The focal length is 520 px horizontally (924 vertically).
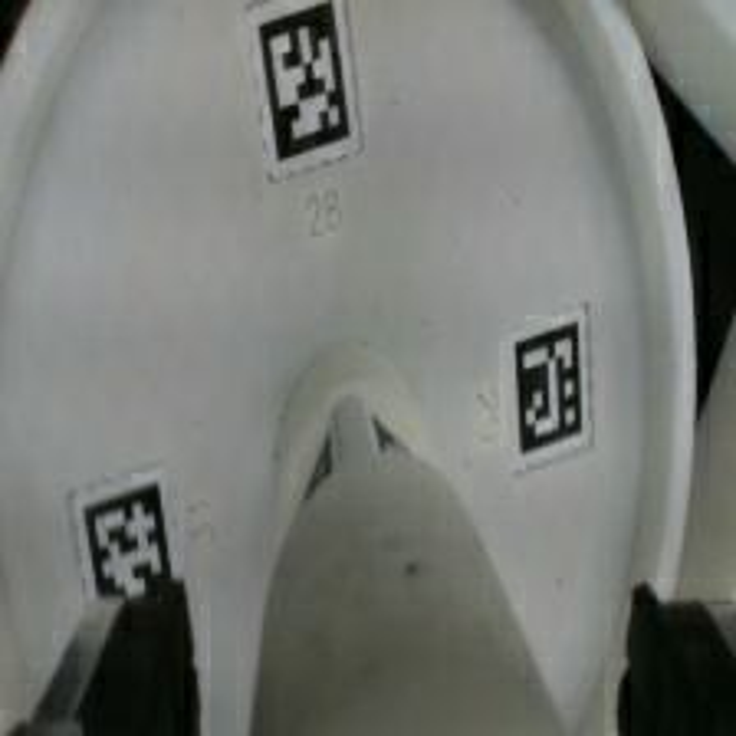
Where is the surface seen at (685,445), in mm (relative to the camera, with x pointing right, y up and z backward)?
(93, -14, -155)

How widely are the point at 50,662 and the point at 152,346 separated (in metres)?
0.057

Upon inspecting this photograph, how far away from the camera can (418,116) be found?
142mm

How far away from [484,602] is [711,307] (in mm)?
142

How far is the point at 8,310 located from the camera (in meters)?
0.129

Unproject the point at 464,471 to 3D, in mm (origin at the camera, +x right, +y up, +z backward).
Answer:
(28, -19, -157)

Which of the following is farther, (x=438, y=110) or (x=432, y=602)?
(x=438, y=110)

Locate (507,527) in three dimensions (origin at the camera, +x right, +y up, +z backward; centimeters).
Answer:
(4.2, -2.9, -16.1)

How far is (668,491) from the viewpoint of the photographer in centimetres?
15.9

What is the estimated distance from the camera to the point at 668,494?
6.25 inches

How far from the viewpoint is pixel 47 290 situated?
0.131m

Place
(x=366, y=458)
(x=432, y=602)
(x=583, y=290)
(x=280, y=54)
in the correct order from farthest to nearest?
(x=583, y=290) → (x=280, y=54) → (x=366, y=458) → (x=432, y=602)

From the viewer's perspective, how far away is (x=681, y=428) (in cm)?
15.5

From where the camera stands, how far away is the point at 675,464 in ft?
0.515

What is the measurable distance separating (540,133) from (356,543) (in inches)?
4.10

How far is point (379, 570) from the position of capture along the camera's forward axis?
6.8cm

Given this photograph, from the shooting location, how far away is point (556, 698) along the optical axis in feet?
0.554

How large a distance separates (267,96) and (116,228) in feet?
0.140

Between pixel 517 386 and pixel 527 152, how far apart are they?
0.127 feet

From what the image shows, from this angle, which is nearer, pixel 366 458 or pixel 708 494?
pixel 366 458

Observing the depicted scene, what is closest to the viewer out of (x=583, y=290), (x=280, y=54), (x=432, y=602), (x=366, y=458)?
(x=432, y=602)

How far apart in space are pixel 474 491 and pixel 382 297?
0.045 metres

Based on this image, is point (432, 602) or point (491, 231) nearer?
point (432, 602)
